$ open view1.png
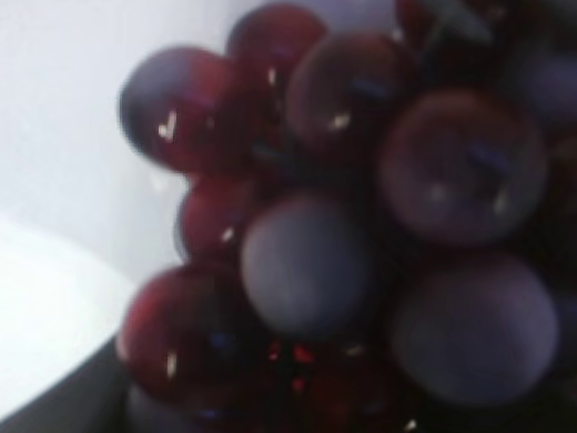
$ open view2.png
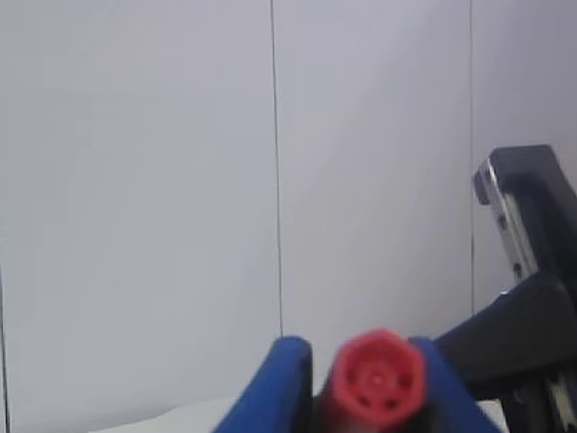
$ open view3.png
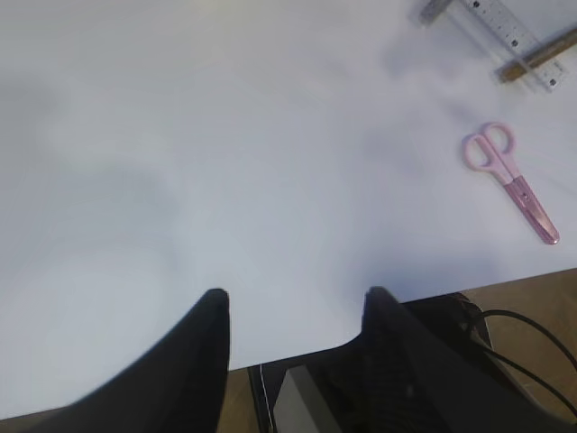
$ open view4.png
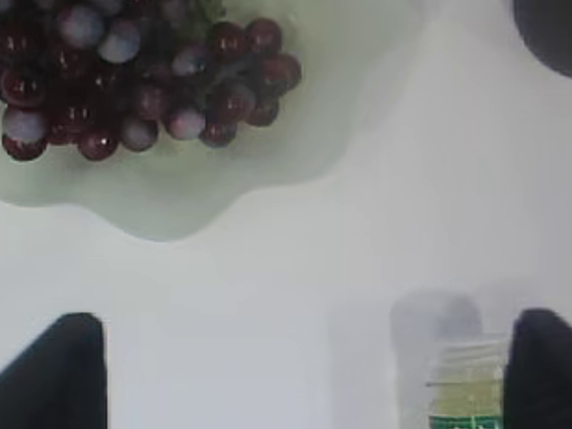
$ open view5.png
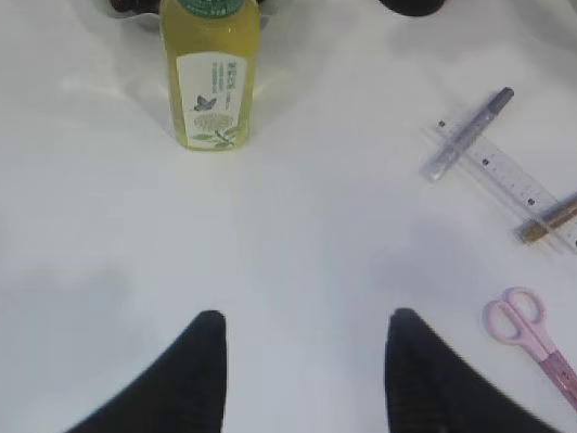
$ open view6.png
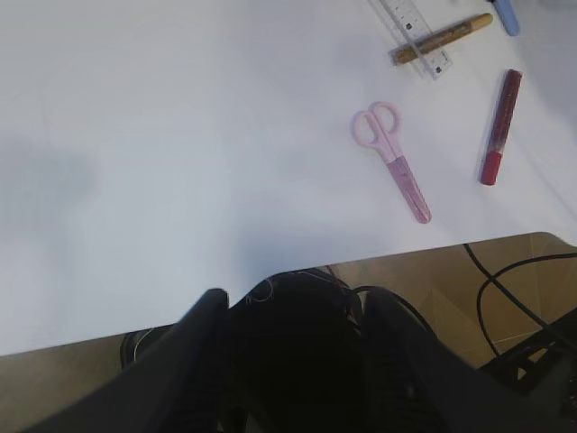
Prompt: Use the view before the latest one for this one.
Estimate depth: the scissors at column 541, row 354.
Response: 41.2 centimetres.

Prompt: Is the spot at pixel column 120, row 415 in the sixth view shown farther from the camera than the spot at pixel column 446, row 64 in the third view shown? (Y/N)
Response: N.

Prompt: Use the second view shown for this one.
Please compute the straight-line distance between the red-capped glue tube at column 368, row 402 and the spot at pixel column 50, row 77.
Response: 92.1 centimetres.

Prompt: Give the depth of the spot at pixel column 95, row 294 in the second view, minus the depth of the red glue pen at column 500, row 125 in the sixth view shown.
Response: 53.6 centimetres.

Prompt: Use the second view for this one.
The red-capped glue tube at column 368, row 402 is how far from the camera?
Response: 9.0 centimetres.

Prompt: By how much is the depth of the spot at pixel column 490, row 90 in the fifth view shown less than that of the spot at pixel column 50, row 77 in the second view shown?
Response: 42.8 centimetres.

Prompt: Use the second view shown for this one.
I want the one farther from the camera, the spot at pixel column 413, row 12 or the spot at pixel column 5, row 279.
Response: The spot at pixel column 413, row 12.

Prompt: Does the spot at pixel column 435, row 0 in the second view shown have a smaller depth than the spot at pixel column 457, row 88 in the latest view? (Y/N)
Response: N.

